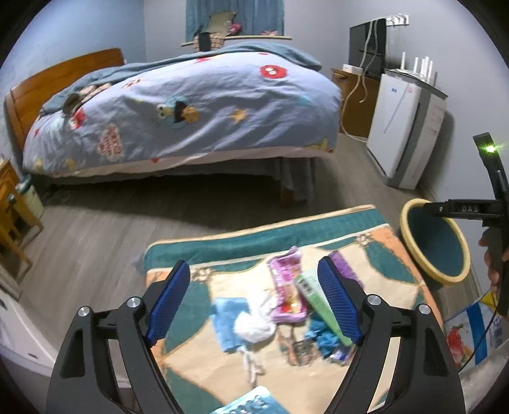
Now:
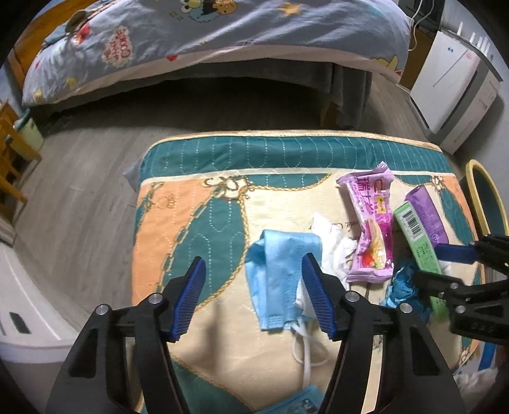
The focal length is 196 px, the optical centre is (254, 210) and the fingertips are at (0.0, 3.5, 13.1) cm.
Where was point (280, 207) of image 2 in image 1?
[231, 283]
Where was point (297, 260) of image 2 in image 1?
[236, 311]
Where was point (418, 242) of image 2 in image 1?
[312, 296]
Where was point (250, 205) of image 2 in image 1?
[213, 283]
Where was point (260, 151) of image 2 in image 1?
[217, 251]
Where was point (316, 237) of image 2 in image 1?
[243, 299]
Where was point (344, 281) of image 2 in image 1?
[271, 322]
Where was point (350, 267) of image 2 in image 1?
[273, 314]
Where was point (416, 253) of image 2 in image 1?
[312, 303]
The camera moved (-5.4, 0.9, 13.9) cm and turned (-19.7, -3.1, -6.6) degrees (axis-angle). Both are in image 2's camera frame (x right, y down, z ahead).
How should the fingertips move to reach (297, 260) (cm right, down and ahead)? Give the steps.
Match in image 1: (236, 311)
Lens distortion: too large to triangulate
Depth by eye ≈ 13.3 cm
Right of the camera ≈ 3.1 cm
Down from the camera ≈ 3.5 cm
Offset = (right, down, depth) − fingertips = (3.1, 3.5, 13.3) − (0.0, 3.5, 13.1) = (3.1, 0.0, 0.2) cm
Between the fingers? maybe
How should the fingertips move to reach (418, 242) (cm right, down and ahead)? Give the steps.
Match in image 1: (312, 296)
Lens distortion: too large to triangulate
Depth by eye ≈ 12.3 cm
Right of the camera ≈ 14.1 cm
Down from the camera ≈ 2.7 cm
Offset = (right, down, depth) − fingertips = (14.1, 2.7, 12.3) − (0.0, 3.5, 13.1) = (14.1, -0.8, -0.8) cm
Between the fingers? no
